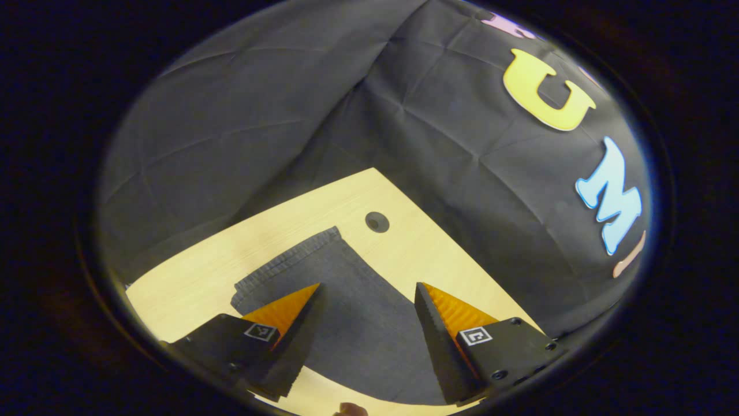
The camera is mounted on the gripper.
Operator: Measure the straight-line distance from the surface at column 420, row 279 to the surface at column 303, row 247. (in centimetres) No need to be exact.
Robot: 24 cm
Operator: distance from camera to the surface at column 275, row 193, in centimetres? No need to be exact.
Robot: 104 cm
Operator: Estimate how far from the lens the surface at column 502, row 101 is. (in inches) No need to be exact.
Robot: 14 in
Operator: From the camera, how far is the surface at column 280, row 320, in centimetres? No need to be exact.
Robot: 8 cm
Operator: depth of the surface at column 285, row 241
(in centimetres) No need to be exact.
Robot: 30 cm
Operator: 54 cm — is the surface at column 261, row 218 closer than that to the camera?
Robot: yes
